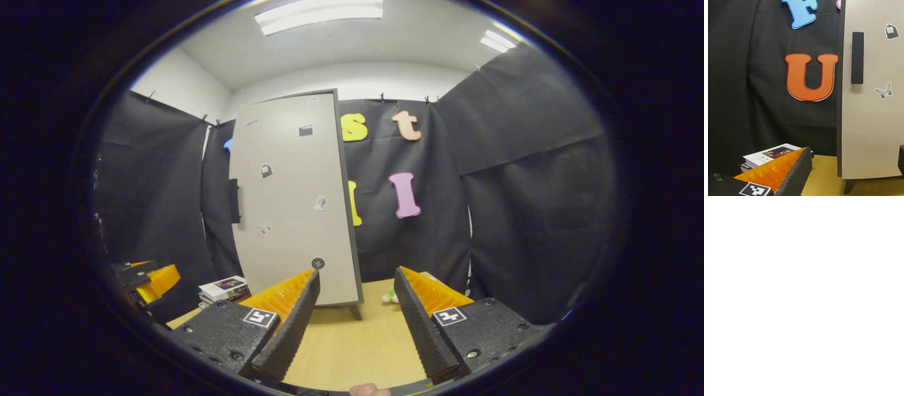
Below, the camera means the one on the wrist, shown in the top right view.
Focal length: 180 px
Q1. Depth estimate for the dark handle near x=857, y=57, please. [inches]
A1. 16.5 in.

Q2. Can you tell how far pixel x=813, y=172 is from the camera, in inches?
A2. 28.5 in.

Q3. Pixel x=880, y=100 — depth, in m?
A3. 0.420 m.

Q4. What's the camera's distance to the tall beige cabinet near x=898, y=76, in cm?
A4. 40.3 cm.

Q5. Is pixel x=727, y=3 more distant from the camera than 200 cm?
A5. No.

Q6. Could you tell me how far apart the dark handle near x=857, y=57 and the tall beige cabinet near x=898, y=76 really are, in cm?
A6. 12.5 cm.

